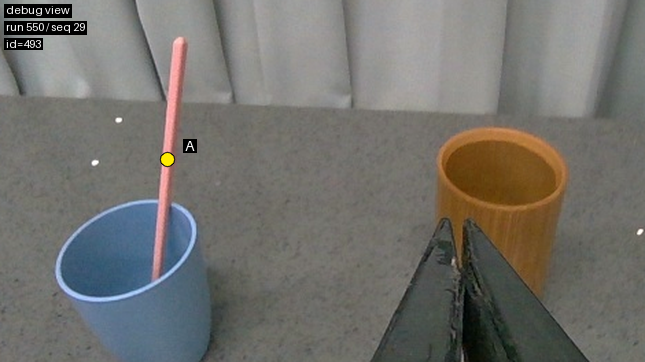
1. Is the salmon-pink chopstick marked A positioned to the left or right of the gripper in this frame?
Left
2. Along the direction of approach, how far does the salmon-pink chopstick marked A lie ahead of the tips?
Approx. 0.164 meters
